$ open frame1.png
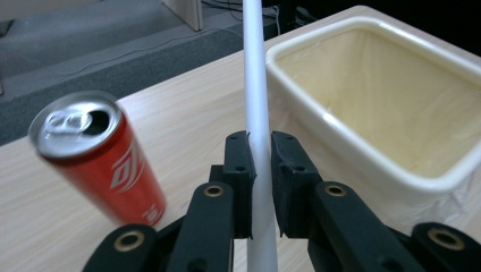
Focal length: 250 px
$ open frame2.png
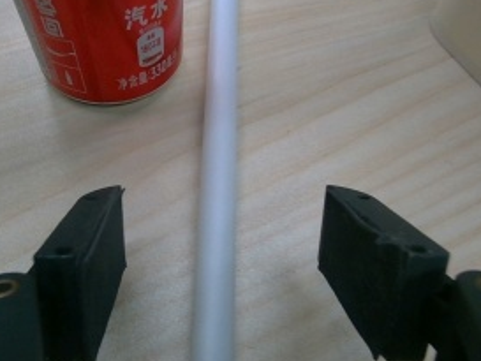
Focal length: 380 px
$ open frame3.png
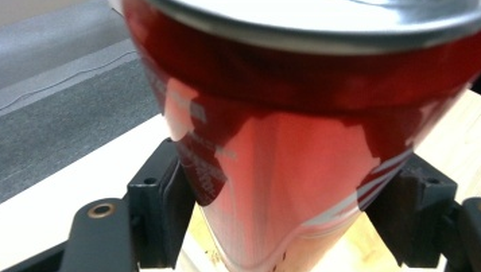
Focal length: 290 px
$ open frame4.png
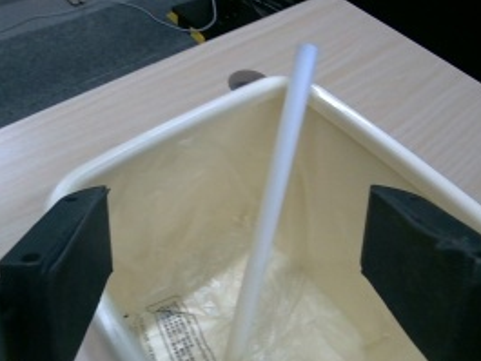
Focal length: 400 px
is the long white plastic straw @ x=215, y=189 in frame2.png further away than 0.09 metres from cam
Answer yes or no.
Yes
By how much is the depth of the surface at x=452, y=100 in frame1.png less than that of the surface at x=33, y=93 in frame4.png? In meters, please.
1.011 metres
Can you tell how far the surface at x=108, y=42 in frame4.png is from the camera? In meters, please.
1.444 metres
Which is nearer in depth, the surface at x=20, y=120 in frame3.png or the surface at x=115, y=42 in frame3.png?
The surface at x=20, y=120 in frame3.png
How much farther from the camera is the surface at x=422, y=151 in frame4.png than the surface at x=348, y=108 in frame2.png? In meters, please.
0.261 metres
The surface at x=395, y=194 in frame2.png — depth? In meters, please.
0.139 metres
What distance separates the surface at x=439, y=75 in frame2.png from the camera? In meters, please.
0.174 metres
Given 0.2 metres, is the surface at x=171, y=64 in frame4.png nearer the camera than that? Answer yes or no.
No
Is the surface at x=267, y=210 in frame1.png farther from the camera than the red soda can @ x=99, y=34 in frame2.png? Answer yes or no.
No
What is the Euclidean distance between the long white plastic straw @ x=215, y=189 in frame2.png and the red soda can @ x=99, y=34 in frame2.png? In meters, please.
0.060 metres
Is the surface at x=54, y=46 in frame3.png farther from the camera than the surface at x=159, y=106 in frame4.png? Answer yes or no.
Yes
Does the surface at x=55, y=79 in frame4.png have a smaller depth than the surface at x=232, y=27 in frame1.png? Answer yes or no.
Yes
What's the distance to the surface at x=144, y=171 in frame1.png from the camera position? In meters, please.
0.205 metres
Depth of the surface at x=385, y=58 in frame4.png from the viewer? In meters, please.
0.505 metres
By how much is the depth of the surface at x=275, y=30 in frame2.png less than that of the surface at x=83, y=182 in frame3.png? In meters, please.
0.201 metres
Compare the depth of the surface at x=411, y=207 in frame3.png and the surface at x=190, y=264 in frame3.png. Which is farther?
The surface at x=190, y=264 in frame3.png
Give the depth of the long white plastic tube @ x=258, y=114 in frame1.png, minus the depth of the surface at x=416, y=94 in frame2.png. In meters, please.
-0.056 metres
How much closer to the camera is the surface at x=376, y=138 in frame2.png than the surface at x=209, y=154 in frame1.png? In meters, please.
0.168 metres
